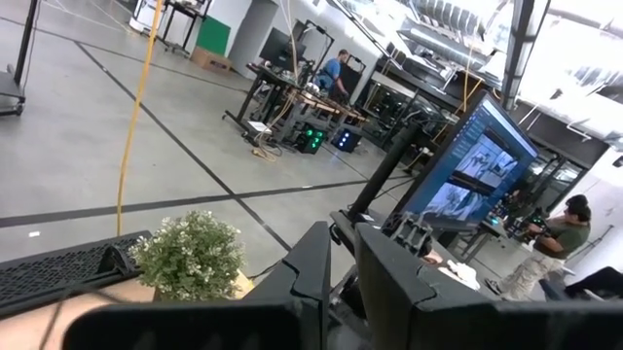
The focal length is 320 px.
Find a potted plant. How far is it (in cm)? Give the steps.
Position in the image: (189, 258)
Edges: (130, 255), (241, 255)
Apparent span = 241 - 130 = 111 px
True span ≈ 18.3 cm
Distance from the camera = focal length × true span / apparent span = 320 × 18.3 / 111 = 52.8 cm
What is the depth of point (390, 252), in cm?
8.1
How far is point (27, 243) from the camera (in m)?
1.510
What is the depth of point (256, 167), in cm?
368.5
